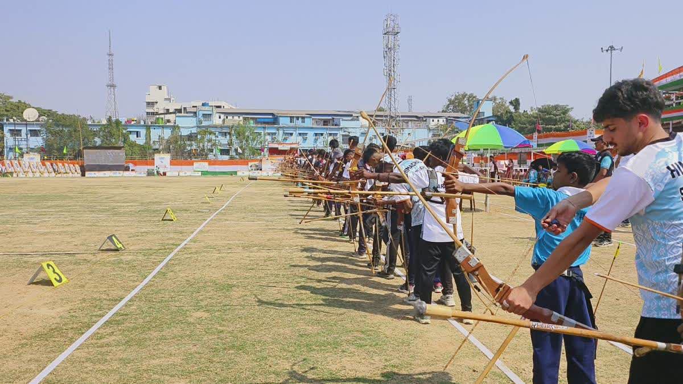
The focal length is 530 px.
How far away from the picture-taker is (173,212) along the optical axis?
17891 mm

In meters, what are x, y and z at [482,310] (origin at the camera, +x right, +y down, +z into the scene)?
(1.72, 1.44, 6.51)

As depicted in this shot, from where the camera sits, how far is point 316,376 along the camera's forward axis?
4.43m

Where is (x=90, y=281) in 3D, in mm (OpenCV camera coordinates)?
(-3749, 1342, 7961)

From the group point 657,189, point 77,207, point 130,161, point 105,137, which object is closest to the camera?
point 657,189

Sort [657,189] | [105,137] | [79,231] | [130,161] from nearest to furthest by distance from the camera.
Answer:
[657,189], [79,231], [130,161], [105,137]

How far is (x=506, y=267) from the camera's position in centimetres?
895

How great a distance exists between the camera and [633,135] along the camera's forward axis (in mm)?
2426

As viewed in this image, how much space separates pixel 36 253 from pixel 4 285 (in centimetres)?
289

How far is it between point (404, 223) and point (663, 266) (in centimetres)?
543

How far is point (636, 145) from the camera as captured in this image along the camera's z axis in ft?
7.98

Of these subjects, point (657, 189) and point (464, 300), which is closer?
point (657, 189)

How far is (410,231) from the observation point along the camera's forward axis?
7.35 m

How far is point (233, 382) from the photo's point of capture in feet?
14.2

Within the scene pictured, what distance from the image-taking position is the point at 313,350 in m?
5.05

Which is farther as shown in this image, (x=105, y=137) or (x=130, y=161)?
(x=105, y=137)

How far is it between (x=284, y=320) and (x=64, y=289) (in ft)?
11.6

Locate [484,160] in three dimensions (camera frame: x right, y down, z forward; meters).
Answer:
(8.90, -1.98, 33.16)

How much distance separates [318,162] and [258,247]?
929 centimetres

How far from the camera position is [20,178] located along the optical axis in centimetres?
4719

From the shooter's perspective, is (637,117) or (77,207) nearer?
(637,117)

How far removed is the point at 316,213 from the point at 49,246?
958 cm

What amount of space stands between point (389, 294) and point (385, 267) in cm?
140
